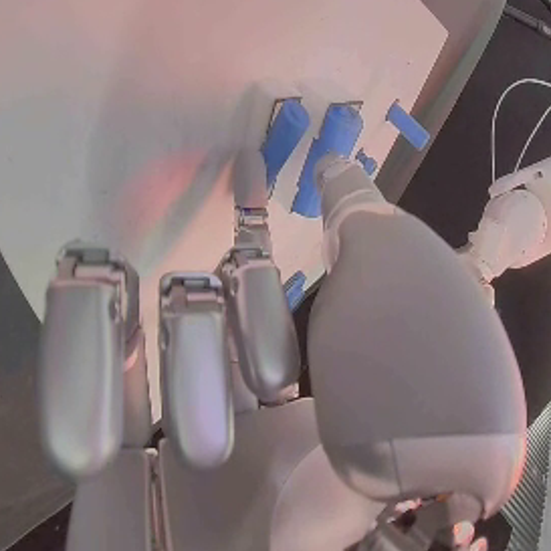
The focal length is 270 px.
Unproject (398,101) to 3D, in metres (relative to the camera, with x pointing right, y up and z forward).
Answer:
(0.121, 0.137, 0.229)

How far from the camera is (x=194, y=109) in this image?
0.096 metres

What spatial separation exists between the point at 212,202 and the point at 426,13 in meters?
0.216

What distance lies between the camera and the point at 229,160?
0.129 metres

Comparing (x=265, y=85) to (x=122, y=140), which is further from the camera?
(x=265, y=85)

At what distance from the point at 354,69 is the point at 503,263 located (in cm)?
35.3

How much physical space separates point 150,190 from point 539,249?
478 millimetres

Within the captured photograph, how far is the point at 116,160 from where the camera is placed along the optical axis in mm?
86

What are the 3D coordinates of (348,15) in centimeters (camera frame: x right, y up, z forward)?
(3.7, 10.9, 11.3)

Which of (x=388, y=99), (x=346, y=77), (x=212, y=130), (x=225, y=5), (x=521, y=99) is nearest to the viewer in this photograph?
(x=225, y=5)

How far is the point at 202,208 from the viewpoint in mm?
139

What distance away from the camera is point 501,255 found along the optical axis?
31.9 cm

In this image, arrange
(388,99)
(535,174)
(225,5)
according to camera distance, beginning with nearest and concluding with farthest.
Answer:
(225,5), (388,99), (535,174)

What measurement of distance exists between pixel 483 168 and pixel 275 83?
690 mm

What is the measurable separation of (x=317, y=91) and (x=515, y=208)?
0.358 metres

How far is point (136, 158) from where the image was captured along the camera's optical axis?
0.301ft

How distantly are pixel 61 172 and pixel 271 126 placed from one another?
0.092m

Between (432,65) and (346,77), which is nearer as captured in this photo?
(346,77)

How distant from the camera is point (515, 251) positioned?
0.303m

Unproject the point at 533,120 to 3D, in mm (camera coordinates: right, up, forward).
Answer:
(619, 287, 420)

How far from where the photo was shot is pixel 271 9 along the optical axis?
0.281 feet

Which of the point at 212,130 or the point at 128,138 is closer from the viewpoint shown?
the point at 128,138

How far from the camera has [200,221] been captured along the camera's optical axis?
14.4 centimetres
